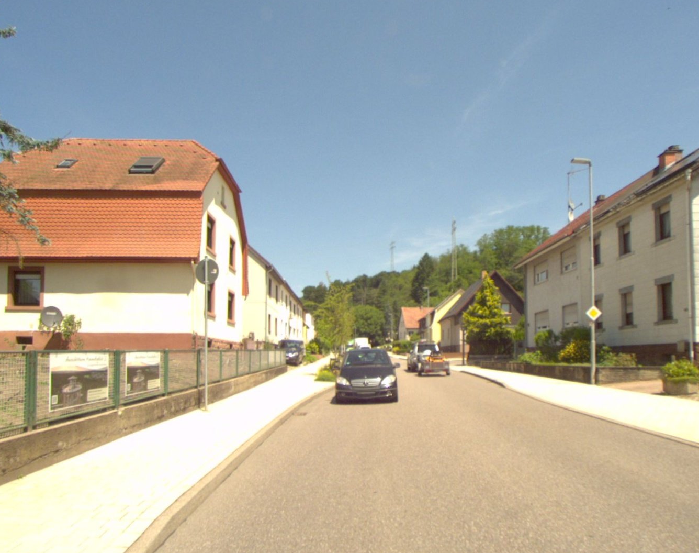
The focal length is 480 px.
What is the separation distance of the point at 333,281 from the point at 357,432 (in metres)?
17.6

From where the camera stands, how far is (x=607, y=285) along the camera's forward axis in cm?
2243

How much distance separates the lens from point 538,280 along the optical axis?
3122 centimetres

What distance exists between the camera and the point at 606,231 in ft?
74.9

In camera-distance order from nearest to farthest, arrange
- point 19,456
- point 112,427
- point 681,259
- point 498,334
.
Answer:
point 19,456, point 112,427, point 681,259, point 498,334

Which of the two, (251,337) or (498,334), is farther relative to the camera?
(498,334)

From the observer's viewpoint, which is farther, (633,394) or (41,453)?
(633,394)

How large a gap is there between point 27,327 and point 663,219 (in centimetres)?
2506

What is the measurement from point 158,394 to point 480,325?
29.4 metres

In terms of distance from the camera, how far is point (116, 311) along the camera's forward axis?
18621 millimetres

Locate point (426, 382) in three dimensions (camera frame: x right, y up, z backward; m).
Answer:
(3.55, -4.99, -21.78)

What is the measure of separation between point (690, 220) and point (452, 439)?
46.5 feet

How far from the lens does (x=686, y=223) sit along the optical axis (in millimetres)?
17444

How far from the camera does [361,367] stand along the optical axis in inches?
594

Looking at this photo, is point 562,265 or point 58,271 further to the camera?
point 562,265

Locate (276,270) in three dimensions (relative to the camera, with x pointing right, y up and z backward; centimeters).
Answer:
(-576, 26, -3755)

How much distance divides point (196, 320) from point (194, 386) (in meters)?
8.47

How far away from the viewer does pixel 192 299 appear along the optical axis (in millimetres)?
18741

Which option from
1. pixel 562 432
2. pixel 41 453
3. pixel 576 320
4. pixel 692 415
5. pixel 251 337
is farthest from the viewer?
pixel 251 337

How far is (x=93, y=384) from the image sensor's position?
21.3 ft

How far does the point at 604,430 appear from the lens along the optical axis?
8.75m

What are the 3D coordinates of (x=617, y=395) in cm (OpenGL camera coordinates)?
(814, -365, -1411)

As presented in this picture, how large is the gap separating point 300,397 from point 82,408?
9.27 metres
